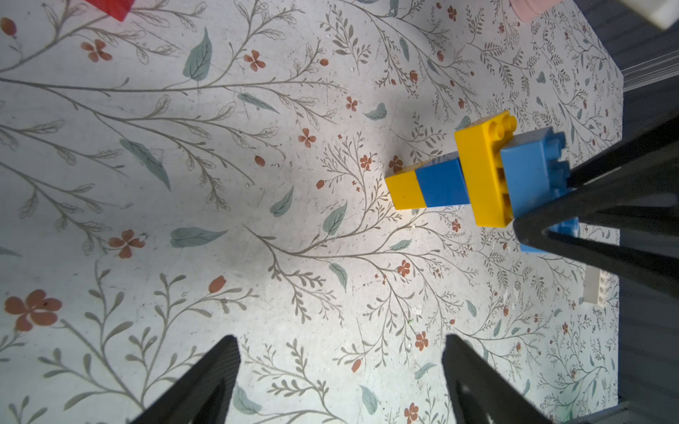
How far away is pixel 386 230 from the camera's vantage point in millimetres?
226

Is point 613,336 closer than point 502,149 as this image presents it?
No

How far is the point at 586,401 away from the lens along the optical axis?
418 mm

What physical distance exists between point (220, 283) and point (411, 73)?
25.4 centimetres

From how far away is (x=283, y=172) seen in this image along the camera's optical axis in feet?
0.60

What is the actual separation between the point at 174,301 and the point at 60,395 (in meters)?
0.06

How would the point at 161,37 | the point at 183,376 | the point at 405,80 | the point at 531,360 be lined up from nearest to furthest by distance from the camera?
the point at 183,376, the point at 161,37, the point at 405,80, the point at 531,360

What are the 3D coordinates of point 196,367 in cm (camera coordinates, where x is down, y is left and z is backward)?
(4.6, 4.5, -7.5)

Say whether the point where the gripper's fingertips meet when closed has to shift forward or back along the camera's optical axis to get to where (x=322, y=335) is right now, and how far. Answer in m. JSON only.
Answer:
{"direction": "forward", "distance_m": 0.096}

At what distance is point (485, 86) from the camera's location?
1.018ft

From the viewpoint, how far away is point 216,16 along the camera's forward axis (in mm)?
164

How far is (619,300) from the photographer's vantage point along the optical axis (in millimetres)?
513

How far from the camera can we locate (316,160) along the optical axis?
0.20m

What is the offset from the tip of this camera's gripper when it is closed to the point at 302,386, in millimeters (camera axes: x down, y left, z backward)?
(75, 28, -87)

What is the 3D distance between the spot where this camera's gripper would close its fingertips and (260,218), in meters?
0.11

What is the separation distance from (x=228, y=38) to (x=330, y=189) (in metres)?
0.12

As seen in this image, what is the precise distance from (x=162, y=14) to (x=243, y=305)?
18.4 centimetres

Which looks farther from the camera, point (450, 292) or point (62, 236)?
point (450, 292)

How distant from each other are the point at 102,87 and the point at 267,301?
15.7 cm

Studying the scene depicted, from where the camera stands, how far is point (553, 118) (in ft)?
1.31

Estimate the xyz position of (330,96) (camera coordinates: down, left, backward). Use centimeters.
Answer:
(-9.2, 0.7, -20.3)

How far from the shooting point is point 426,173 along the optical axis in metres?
0.17

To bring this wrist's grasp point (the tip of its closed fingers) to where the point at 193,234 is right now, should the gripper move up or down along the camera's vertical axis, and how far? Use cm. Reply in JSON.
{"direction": "up", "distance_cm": 3.7}

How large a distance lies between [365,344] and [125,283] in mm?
179

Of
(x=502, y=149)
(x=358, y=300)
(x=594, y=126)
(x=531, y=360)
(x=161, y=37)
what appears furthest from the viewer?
(x=594, y=126)

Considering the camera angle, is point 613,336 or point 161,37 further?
point 613,336

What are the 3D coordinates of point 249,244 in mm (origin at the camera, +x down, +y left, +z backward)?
(22, 63, -168)
